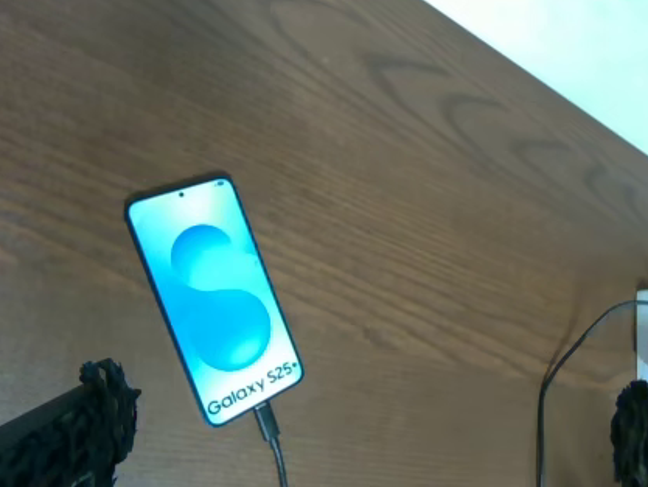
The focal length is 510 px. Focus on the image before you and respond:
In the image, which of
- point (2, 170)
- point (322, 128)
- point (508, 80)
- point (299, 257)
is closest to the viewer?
point (2, 170)

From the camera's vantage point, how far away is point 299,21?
42.5 cm

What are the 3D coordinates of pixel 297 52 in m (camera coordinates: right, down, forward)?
(-0.021, -0.159, 0.419)

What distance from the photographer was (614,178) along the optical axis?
634 mm

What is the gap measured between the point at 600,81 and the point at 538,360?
0.33m

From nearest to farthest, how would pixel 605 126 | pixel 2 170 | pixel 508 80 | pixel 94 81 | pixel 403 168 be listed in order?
pixel 2 170 < pixel 94 81 < pixel 403 168 < pixel 508 80 < pixel 605 126

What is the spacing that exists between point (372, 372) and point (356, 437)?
0.167 feet

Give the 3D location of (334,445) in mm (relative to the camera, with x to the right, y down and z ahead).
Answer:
(9, 152, 384)

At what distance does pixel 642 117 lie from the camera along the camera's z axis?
23.97 inches

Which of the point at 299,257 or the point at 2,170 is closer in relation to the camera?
the point at 2,170

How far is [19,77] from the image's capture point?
1.050 feet

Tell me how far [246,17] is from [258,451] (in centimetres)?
32.4

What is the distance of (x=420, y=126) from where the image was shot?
47.4 cm

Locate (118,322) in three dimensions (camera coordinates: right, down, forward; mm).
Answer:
(-126, 49, 327)

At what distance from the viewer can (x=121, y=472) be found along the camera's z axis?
31.6cm

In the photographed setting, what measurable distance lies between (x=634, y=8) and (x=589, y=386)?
399mm

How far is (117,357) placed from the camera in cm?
32.3

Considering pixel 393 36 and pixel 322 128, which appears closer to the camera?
pixel 322 128

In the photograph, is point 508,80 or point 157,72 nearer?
point 157,72

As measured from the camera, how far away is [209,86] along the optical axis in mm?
378

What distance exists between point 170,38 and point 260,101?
0.08 meters

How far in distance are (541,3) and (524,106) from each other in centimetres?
11.7

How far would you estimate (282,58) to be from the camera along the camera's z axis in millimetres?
412
